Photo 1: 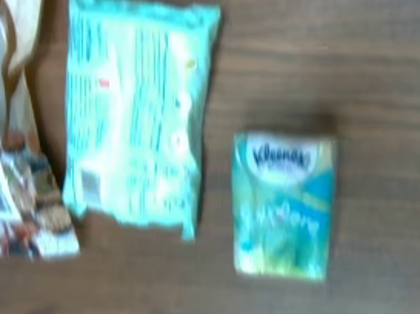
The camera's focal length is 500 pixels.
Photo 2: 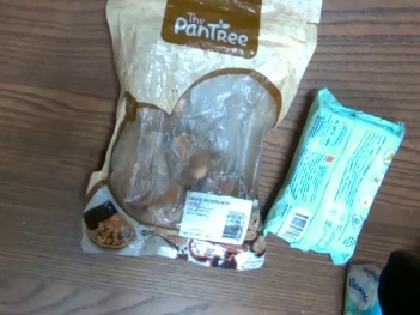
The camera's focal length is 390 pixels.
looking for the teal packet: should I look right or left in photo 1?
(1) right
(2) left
(2) left

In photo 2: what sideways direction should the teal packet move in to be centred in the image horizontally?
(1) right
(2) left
(2) left

